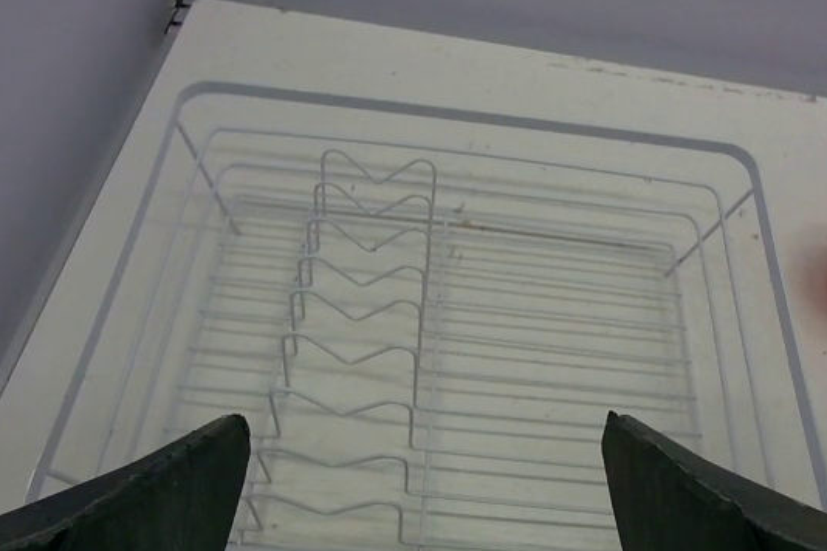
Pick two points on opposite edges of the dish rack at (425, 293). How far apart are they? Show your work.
True size ≈ 54.6 cm
Edge pixels: (101, 307), (803, 382)
Size in the image = √((803 − 101)² + (382 − 307)²) = 706 px
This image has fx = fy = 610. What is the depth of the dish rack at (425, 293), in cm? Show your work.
Distance from the camera = focal length × true size ÷ size in the image = 610 × 54.6 ÷ 706 = 47.2 cm
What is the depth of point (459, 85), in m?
0.60
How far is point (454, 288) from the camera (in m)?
0.49
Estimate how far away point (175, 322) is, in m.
0.45
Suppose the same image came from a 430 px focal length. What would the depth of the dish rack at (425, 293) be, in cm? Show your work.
Distance from the camera = focal length × true size ÷ size in the image = 430 × 54.6 ÷ 706 = 33.3 cm
